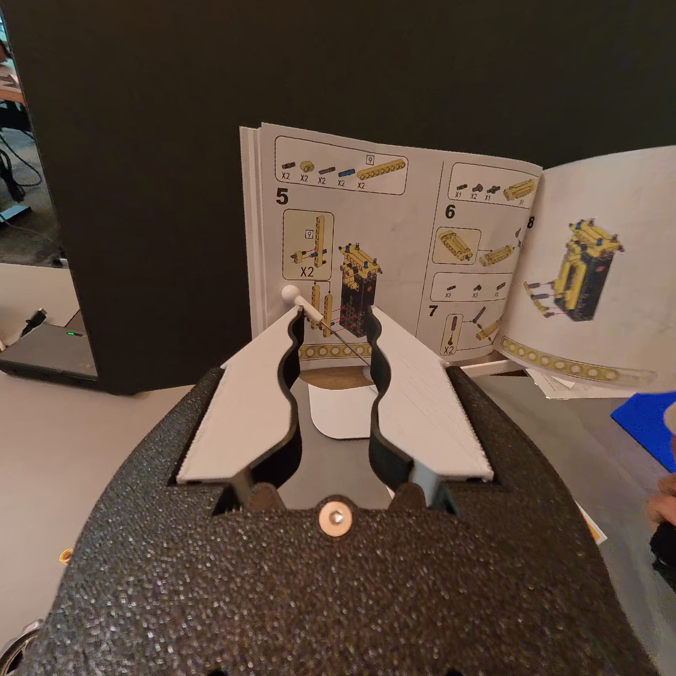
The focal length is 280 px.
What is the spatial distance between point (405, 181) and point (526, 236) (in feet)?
0.337

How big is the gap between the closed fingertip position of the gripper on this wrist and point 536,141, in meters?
0.157

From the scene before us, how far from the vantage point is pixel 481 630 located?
4.0 centimetres

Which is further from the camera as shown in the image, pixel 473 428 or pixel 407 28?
pixel 407 28

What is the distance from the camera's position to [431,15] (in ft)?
0.431

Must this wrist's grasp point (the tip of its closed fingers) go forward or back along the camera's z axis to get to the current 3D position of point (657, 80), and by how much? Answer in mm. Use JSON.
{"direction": "forward", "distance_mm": 26}

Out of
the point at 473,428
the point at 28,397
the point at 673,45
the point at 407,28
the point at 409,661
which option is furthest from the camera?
the point at 28,397

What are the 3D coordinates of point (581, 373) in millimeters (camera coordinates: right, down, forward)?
(156, 22, 181)

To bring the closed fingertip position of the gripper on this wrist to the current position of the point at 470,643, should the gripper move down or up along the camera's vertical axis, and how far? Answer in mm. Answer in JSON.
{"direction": "down", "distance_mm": 56}

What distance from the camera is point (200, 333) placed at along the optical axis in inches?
5.98

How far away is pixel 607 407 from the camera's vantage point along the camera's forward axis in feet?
1.358

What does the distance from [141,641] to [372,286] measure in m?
0.158

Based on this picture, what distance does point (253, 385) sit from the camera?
0.086 meters

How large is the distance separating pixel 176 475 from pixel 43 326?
1.257ft

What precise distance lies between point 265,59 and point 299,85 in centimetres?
1.6

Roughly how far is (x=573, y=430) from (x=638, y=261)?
0.305m

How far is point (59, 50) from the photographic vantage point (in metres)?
0.104

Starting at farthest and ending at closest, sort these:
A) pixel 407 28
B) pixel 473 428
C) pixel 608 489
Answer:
pixel 608 489 > pixel 407 28 > pixel 473 428

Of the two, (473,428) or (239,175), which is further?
(239,175)

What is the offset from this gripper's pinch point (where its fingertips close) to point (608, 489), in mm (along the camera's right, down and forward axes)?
(303, 184, 165)

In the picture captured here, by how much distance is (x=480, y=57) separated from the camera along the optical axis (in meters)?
0.143

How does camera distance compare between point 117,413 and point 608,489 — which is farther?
point 608,489

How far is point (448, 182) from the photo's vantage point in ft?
0.526

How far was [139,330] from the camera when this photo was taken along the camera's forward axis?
141 mm

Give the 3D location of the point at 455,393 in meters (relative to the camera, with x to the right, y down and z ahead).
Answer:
(0.035, 0.016, 0.085)

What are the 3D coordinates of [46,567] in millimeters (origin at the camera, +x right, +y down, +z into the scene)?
(-200, 157, 195)

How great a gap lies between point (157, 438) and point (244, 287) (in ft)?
0.317
